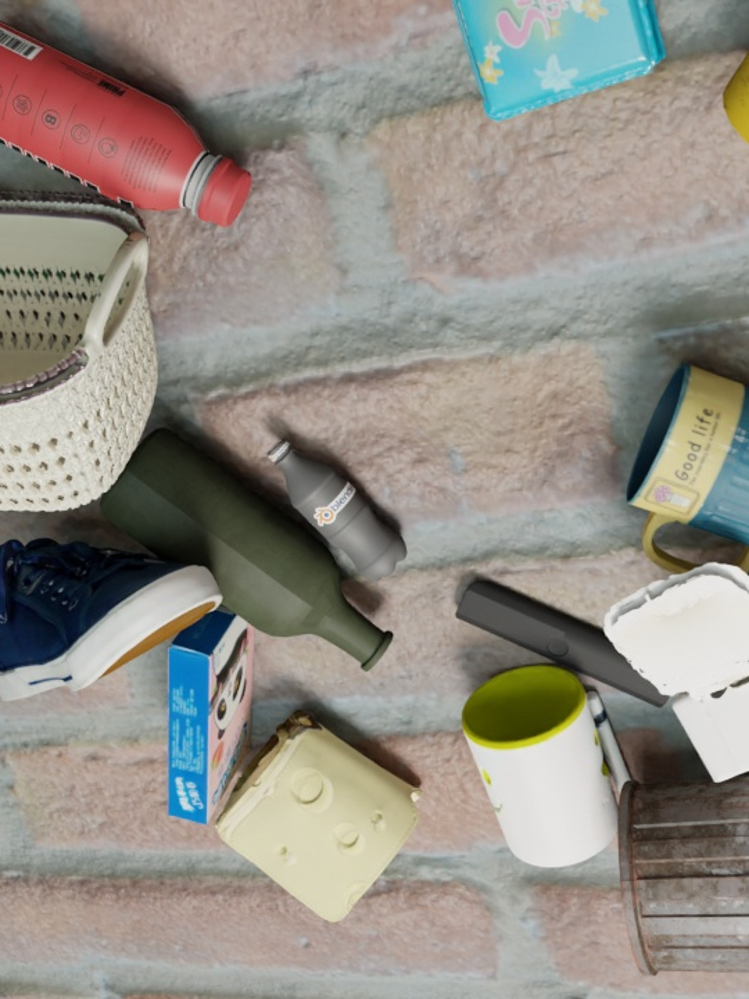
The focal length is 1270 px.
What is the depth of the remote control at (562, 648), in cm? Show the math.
Edges: (457, 603), (666, 697)
Real size parallel to the image plane ≈ 15.0 cm
Apparent size = √((666 - 457)² + (697 - 603)²) = 229 px
Distance from the camera = focal length · real size / apparent size = 1270 · 15.0 / 229 = 83.2 cm
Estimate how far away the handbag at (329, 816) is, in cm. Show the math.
Edges: (247, 768), (385, 870)
Real size parallel to the image plane ≈ 12.4 cm
Apparent size = √((385 - 247)² + (870 - 768)²) = 172 px
Distance from the camera = focal length · real size / apparent size = 1270 · 12.4 / 172 = 91.6 cm
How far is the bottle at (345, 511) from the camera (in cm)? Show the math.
Edges: (276, 442), (391, 573)
Real size parallel to the image plane ≈ 11.2 cm
Apparent size = √((391 - 276)² + (573 - 442)²) = 174 px
Distance from the camera = focal length · real size / apparent size = 1270 · 11.2 / 174 = 81.7 cm
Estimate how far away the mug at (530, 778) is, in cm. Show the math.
Edges: (512, 669), (568, 866)
Real size parallel to the image plane ≈ 13.6 cm
Apparent size = √((568 - 512)² + (866 - 669)²) = 205 px
Distance from the camera = focal length · real size / apparent size = 1270 · 13.6 / 205 = 84.3 cm
